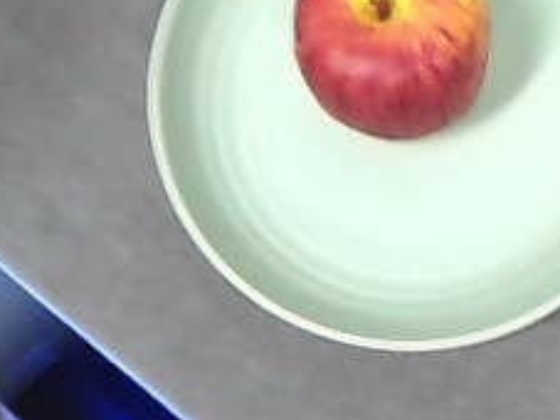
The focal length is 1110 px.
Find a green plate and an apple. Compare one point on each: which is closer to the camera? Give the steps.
Green plate: at (442, 240), depth: about 42.4 cm
Apple: at (393, 11), depth: about 37.9 cm
Comparison: 37.9 < 42.4
Answer: apple
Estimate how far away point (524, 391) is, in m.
0.417
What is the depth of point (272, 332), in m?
0.428
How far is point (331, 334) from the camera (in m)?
0.401
